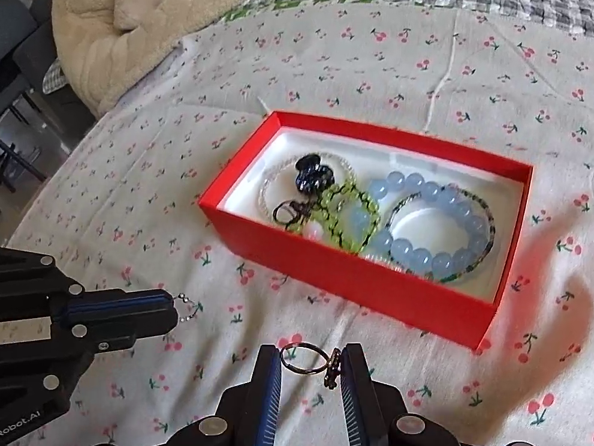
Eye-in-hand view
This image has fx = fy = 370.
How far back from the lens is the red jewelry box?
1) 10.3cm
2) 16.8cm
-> 2
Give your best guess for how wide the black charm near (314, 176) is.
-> 2.2cm
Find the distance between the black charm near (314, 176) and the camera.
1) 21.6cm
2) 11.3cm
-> 1
